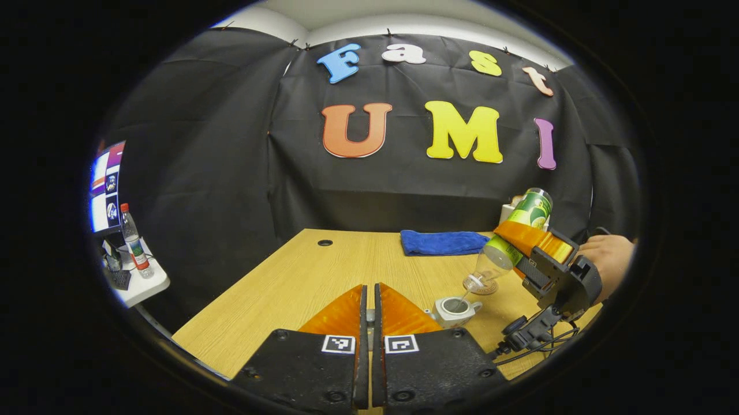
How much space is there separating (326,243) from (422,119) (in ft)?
2.184

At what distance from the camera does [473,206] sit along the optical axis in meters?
0.653

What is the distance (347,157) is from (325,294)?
592 millimetres

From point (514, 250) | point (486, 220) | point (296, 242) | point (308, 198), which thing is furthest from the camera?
point (308, 198)

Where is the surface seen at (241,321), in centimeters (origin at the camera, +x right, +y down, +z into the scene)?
(-20.9, 20.6, 19.2)

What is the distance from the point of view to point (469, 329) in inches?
8.17

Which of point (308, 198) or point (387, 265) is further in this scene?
point (308, 198)

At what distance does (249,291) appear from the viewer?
0.923 ft

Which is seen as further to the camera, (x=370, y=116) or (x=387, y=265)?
(x=370, y=116)

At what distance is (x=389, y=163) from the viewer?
0.697 metres

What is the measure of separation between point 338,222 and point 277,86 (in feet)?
2.903

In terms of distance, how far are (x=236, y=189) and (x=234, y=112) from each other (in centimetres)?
38.5

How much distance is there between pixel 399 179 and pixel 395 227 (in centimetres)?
21.6

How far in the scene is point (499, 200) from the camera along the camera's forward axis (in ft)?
2.041

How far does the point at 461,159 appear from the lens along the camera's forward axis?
63.8 centimetres

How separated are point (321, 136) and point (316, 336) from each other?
0.820 m

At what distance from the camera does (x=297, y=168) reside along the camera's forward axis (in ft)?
2.445

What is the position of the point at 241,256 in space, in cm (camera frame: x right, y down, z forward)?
(-54.4, 21.8, 62.3)

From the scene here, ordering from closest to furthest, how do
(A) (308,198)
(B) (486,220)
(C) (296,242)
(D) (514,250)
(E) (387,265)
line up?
1. (D) (514,250)
2. (E) (387,265)
3. (C) (296,242)
4. (B) (486,220)
5. (A) (308,198)

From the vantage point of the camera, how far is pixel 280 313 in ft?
0.792

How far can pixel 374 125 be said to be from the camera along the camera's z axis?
2.281ft

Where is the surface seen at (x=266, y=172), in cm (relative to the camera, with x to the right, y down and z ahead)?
(-47.0, -19.9, 73.4)

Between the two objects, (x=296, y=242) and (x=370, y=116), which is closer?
(x=296, y=242)
